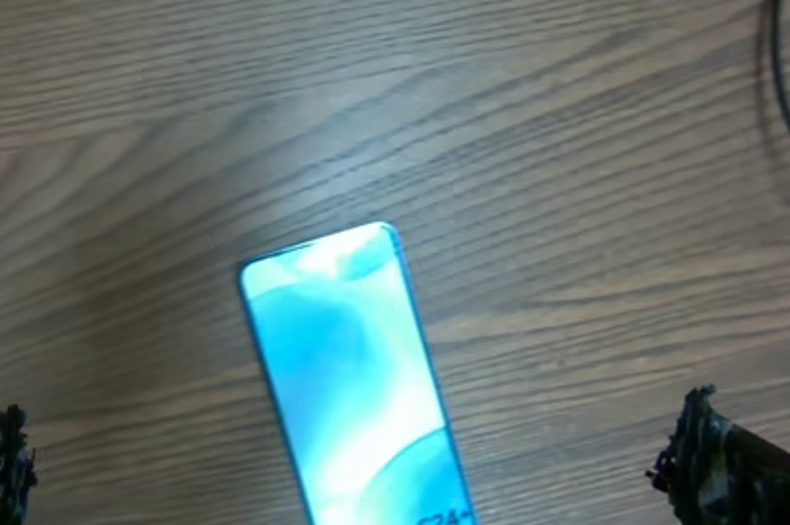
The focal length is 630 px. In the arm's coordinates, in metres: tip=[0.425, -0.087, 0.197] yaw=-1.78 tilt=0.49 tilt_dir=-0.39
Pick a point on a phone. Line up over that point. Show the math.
Phone: at (325, 290)
Going straight down, the gripper lands at: (286, 311)
Offset right in the image: about 0.018 m
Offset up in the image: about 0.009 m
Image right, in the arm's axes = (cos(yaw), sin(yaw)) = (cos(-1.78), sin(-1.78)) = (-0.208, -0.978)
Image up, in the arm's axes = (-sin(yaw), cos(yaw)) = (0.978, -0.208)
Move = offset right * image right + offset up * image up = 0.018 * (-0.208, -0.978) + 0.009 * (0.978, -0.208) = (0.005, -0.019) m
Goal = tip + move = (0.425, -0.087) + (0.005, -0.019) = (0.430, -0.106) m
Distance to move = sqrt(0.005^2 + (-0.019)^2) = 0.01965 m
Lined up to begin with (within 0.02 m)? 0.01965 < 0.02, so yes
